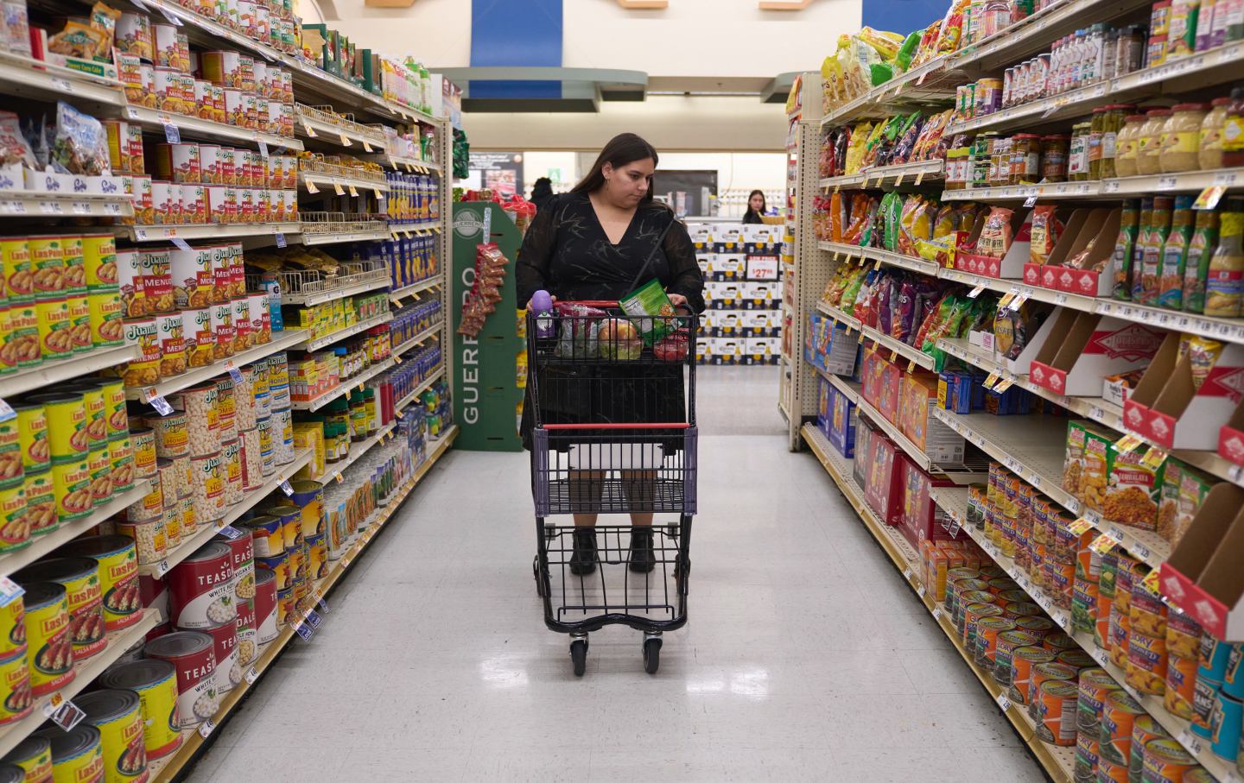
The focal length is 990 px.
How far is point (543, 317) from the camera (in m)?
3.346
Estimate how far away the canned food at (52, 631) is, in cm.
204.9
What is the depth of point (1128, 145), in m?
2.285
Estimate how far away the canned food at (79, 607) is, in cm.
222.1
